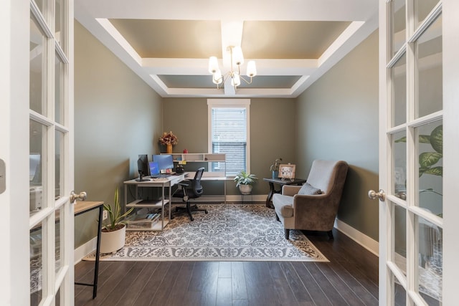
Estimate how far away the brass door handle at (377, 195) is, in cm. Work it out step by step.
Edges: (367, 192), (385, 196)
Real span ≈ 8.9 cm
Apparent span = √((385 − 367)² + (196 − 192)²) = 18 px
Focal length ≈ 190 px
Depth = focal length × real span / apparent span = 190 × 8.9 / 18 = 93.9 cm
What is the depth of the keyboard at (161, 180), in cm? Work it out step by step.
Edges: (151, 179), (168, 180)
Real span ≈ 25.3 cm
Apparent span = √((168 − 151)² + (180 − 179)²) = 17 px
Depth = focal length × real span / apparent span = 190 × 25.3 / 17 = 282.8 cm
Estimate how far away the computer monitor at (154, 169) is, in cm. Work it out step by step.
Edges: (153, 161), (153, 176)
Real span ≈ 24.9 cm
Apparent span = 176 − 161 = 15 px
Depth = focal length × real span / apparent span = 190 × 24.9 / 15 = 315.4 cm
